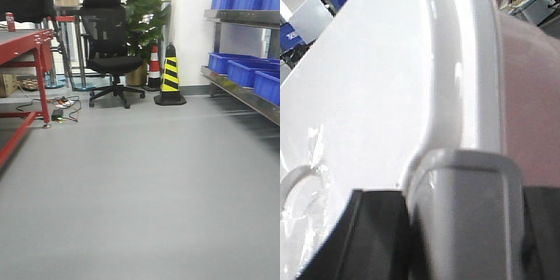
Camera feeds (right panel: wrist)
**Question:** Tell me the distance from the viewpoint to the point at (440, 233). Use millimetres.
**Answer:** about 99 mm

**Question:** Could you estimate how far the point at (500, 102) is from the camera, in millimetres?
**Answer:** about 140 mm

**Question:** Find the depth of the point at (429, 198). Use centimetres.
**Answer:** about 10.3 cm

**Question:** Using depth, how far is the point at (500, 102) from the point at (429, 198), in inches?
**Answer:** about 2.0 in

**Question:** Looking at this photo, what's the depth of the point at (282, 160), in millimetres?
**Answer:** about 242 mm

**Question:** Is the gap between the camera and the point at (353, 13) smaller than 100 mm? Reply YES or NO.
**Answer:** NO

